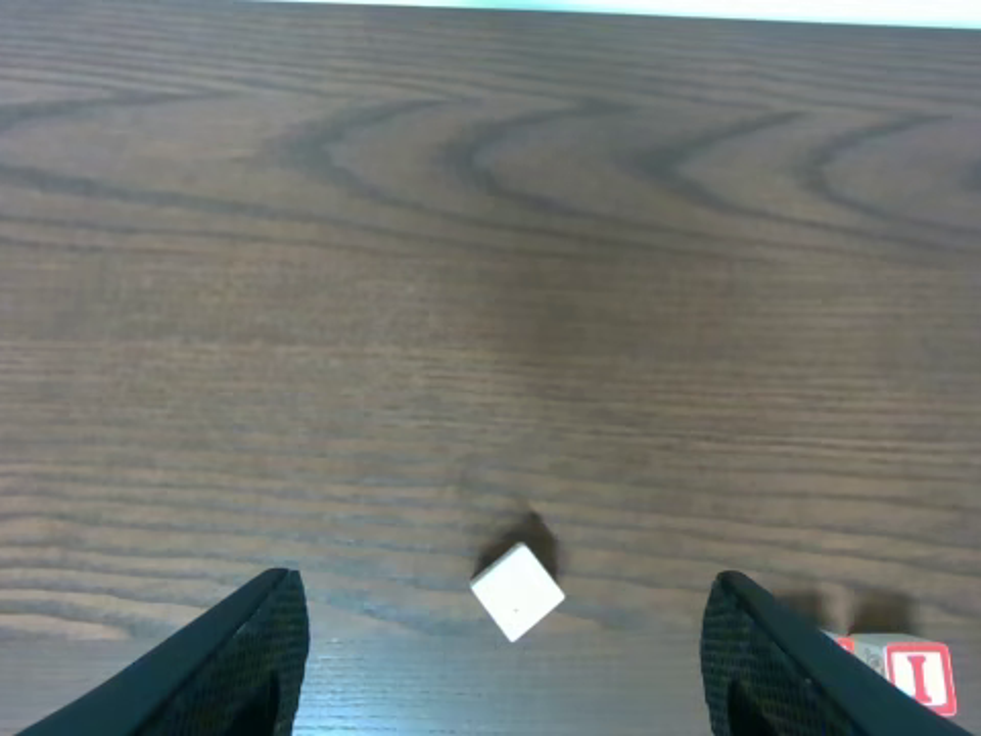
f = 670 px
(1) If the block near (910,661) started tipping sideways toward the plain pale cube near (520,593), which side of the block near (910,661), right or left as the camera sees it, would need a brace?
Solution: left
(2) Tap the block near (910,661) on its left side, camera view. Does the block near (910,661) end up farther or closer, relative to the plain pale cube near (520,593)?
Solution: farther
